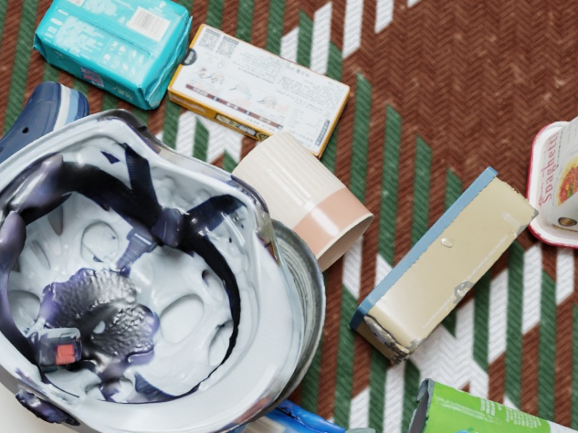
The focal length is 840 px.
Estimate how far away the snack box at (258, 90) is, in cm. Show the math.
Edge pixels: (184, 60), (335, 125)
Real span: about 15.2 cm
Apparent span = sqrt((335 - 184)^2 + (125 - 60)^2) = 164 px
Distance from the camera = focal length * real span / apparent span = 840 * 15.2 / 164 = 77.9 cm
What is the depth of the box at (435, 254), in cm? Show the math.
Edge pixels: (515, 189), (371, 345)
Real span: about 18.0 cm
Apparent span = sqrt((515 - 371)^2 + (345 - 189)^2) = 212 px
Distance from the camera = focal length * real span / apparent span = 840 * 18.0 / 212 = 71.3 cm
